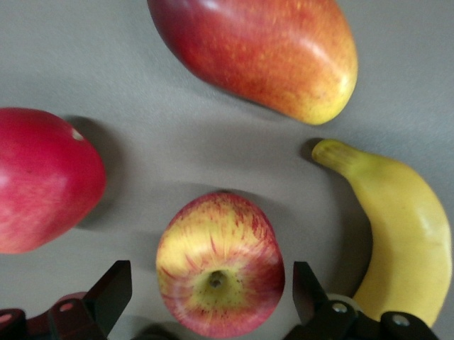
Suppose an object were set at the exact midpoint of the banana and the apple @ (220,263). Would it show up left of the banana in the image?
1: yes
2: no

1

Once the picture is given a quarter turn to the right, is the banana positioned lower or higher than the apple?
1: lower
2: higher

1

